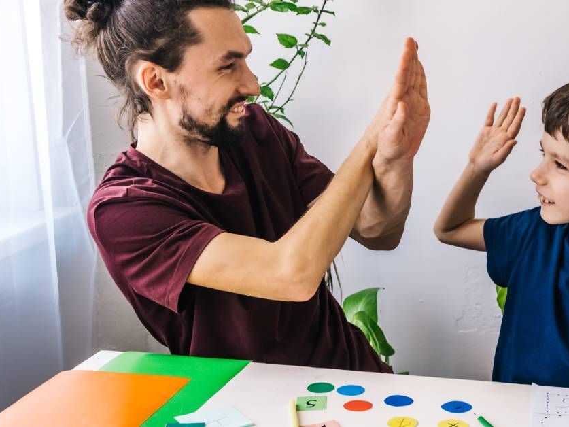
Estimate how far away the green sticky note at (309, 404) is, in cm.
108.2
